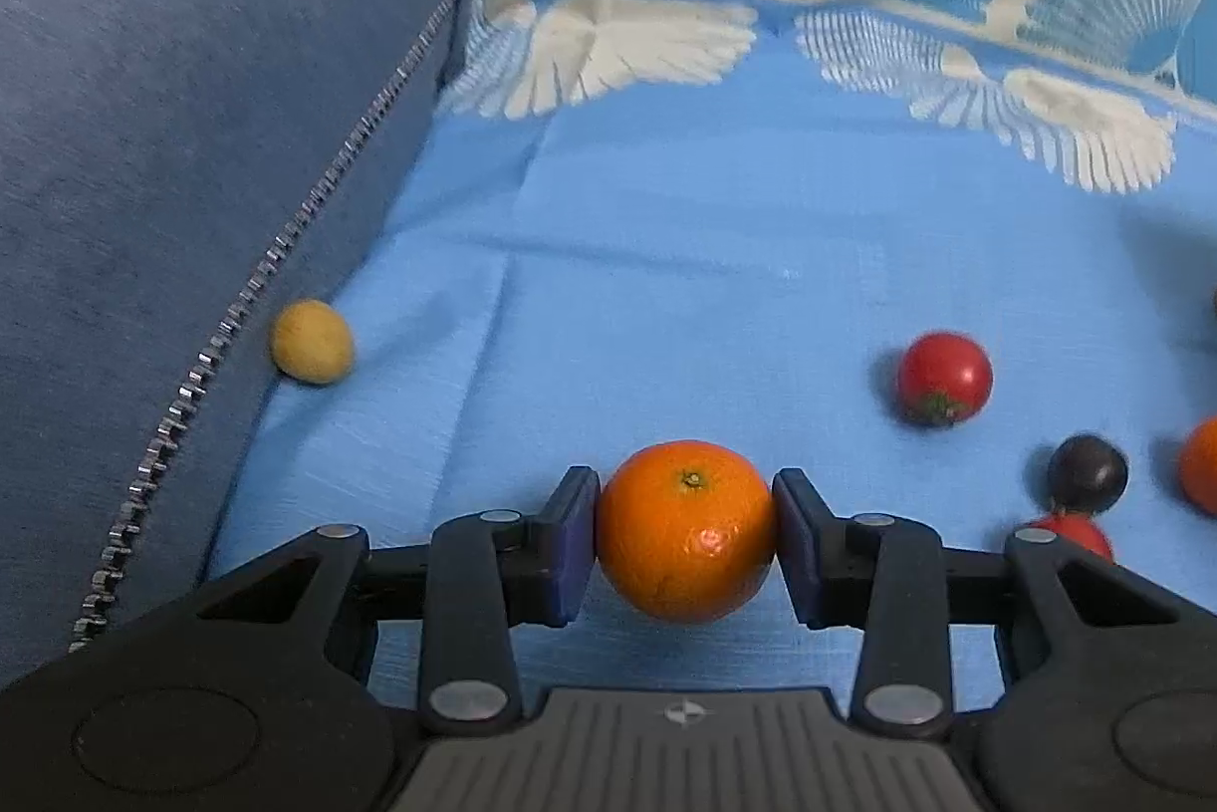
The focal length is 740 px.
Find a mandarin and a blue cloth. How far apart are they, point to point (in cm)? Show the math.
Mandarin: at (687, 530), depth ≈ 12.8 cm
Blue cloth: at (712, 259), depth ≈ 27.5 cm
Offset in the image plane ≈ 5.8 cm
Depth offset = 27.5 - 12.8 = 14.7 cm
Distance = √(offset in the image plane² + depth offset²) = √(5.8² + 14.7²) = 15.8 cm
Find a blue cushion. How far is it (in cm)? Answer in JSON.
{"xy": [134, 120], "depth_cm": 12.7}
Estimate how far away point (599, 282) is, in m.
0.261
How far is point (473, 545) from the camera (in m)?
0.092
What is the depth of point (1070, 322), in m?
0.283
